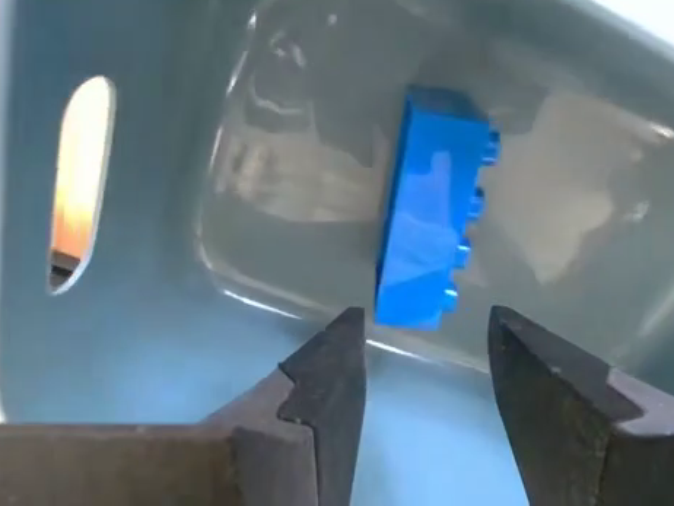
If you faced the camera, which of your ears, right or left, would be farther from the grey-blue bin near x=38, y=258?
left

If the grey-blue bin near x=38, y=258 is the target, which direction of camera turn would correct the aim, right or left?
left

